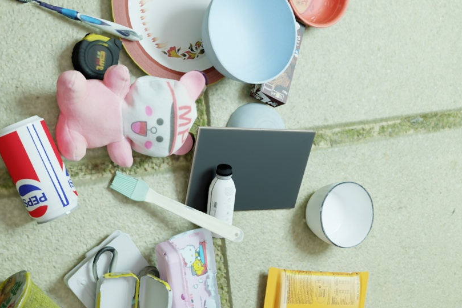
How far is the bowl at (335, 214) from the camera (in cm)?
91.2
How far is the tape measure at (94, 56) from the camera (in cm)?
74.0
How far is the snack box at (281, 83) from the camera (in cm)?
85.5
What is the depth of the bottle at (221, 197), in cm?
81.1
